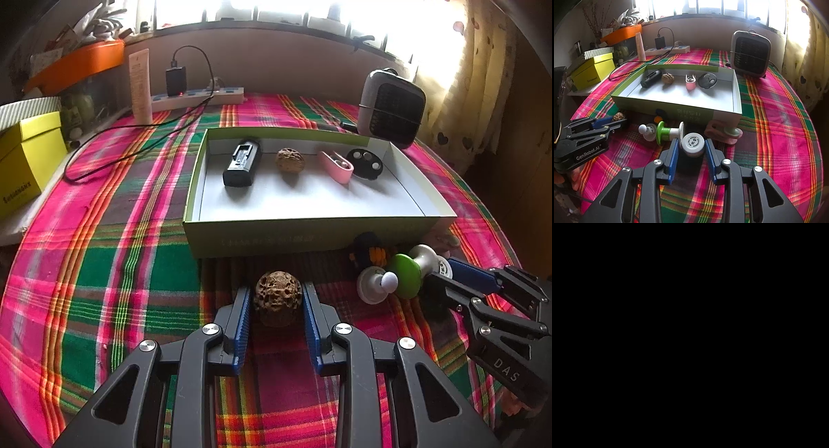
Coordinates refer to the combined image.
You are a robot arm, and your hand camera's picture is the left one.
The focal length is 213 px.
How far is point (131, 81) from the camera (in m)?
0.23
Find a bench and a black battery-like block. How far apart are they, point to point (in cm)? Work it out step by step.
Bench: at (104, 261), depth ≈ 12.7 cm
Black battery-like block: at (242, 165), depth ≈ 18.3 cm
Offset across the image ≈ 13.5 cm
Depth offset = 18.3 − 12.7 = 5.6 cm
Total distance = √(offset across the image² + depth offset²) = √(13.5² + 5.6²) = 14.6 cm
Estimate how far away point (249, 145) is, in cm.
20.2
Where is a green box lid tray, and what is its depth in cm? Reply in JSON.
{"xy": [311, 238], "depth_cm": 14.0}
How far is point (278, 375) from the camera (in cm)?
9.9
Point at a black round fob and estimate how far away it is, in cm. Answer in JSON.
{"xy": [365, 164], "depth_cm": 22.0}
